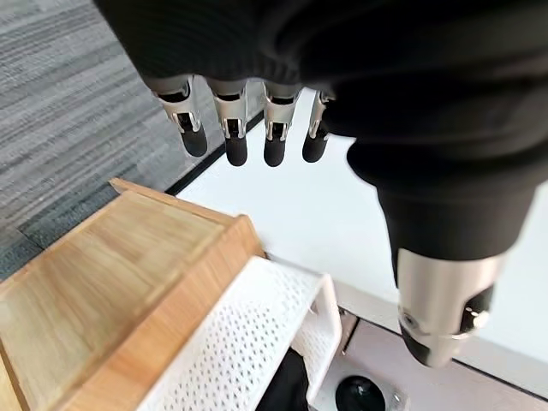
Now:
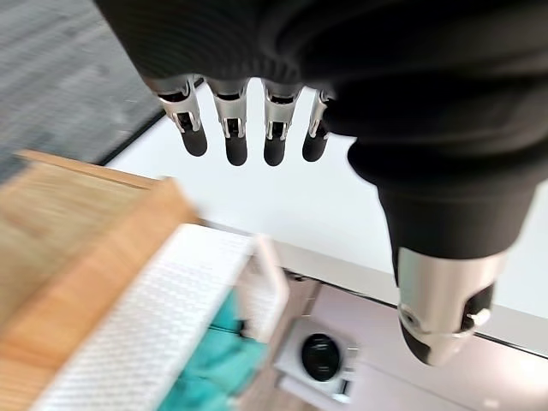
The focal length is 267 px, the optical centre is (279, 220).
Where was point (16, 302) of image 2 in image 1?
[121, 319]
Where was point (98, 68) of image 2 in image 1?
hidden
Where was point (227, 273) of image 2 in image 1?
[299, 310]
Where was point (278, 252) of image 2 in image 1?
[336, 290]
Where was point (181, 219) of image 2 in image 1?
[252, 253]
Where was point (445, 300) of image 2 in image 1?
on the gripper
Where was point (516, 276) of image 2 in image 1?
out of view
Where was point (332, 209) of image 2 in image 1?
hidden
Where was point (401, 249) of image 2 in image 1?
on the gripper
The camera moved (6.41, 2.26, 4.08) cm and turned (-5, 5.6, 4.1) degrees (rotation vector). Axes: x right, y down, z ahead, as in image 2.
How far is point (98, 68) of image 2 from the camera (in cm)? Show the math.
In image 1: hidden, so can't triangulate
Depth ≈ 68.4 cm
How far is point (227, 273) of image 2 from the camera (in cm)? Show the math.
In image 1: (299, 310)
Lens distortion: small
With the camera's turn undone = (299, 310) rotated by (5, -5.6, -4.1) degrees = (278, 284)
Disparity in x = 278 − 227 = 51 px
Pixels from centre = 278 − 279 = -1 px
Depth = (focal length × move right − pixels from centre × move ahead) / disparity = (267 × 6.41 − (-1) × 4.08) / 51 = (1711.47 − (-4.08)) / 51 = 1715.55 / 51 = 33.6 cm
